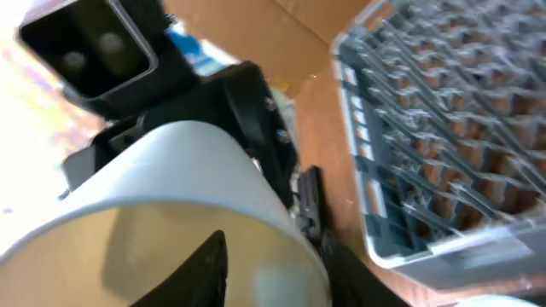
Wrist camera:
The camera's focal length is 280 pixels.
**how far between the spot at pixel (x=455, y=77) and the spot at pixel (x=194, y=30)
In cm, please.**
65.4

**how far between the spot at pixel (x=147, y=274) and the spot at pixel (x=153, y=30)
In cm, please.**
11.2

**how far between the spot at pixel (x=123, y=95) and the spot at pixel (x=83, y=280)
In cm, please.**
9.3

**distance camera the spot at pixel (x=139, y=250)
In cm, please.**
11.7

